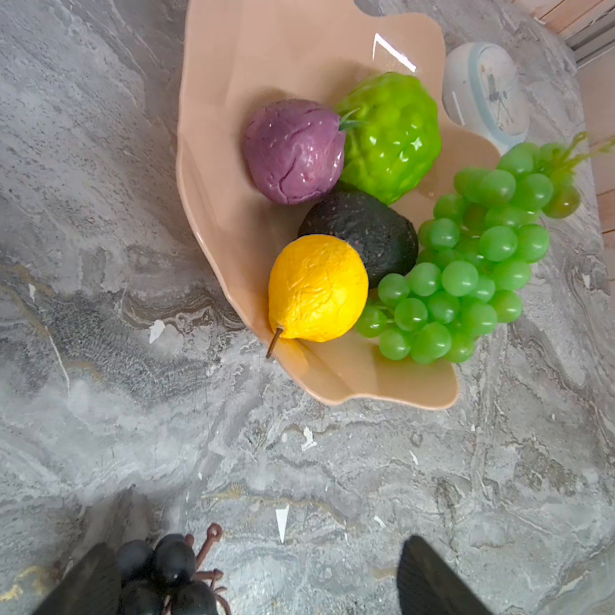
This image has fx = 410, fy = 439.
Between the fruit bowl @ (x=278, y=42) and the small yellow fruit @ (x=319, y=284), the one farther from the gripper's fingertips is the fruit bowl.
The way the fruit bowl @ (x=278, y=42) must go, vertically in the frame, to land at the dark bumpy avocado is down.
